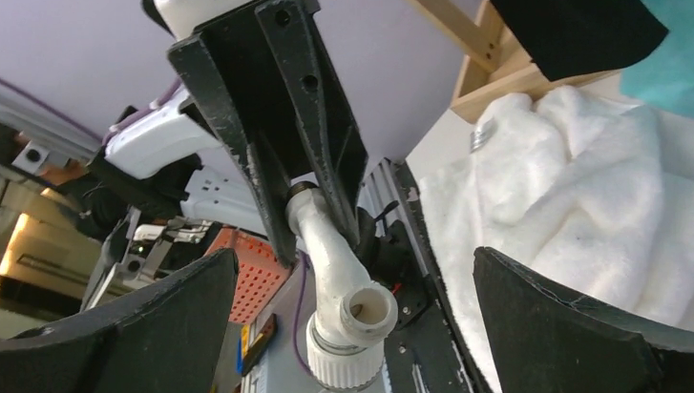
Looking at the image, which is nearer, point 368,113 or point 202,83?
point 202,83

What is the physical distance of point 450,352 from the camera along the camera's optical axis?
48.2 centimetres

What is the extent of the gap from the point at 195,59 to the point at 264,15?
0.133ft

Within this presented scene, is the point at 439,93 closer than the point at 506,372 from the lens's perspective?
No

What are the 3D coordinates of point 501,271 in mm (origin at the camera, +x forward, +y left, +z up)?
(119, -46, -22)

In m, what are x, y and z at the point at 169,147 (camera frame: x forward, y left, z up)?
(0.436, 0.185, 0.051)

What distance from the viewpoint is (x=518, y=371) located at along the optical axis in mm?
106

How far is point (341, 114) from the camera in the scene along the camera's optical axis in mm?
236

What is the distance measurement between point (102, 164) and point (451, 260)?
1.431 ft

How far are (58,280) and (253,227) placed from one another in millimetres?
5085

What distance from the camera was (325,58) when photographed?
0.217 metres

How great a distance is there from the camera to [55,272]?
4552mm

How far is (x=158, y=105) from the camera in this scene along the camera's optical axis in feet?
1.416

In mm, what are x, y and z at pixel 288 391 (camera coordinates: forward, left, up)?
(756, 107, -363)

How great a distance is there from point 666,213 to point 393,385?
1.228 feet

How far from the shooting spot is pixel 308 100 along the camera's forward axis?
202 mm

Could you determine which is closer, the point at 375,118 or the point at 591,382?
the point at 591,382

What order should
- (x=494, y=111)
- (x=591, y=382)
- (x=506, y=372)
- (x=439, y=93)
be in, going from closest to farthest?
(x=591, y=382)
(x=506, y=372)
(x=494, y=111)
(x=439, y=93)

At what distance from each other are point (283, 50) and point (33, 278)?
5.472 meters

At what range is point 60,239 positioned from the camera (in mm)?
4657

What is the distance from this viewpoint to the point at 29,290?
4.398 m

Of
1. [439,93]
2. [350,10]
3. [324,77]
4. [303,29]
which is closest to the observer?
[303,29]

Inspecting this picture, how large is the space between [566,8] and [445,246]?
12.71 inches
